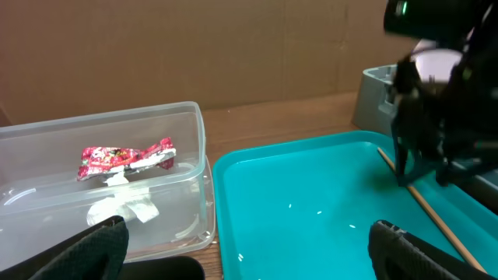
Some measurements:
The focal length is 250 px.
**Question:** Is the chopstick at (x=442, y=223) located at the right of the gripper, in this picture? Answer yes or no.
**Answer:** yes

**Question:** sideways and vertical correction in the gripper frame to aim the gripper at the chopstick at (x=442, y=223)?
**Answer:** It's 21.7 cm to the right and 13.6 cm down in the gripper's frame.

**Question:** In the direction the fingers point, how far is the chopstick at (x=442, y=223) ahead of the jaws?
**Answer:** I'd say 14.2 cm.

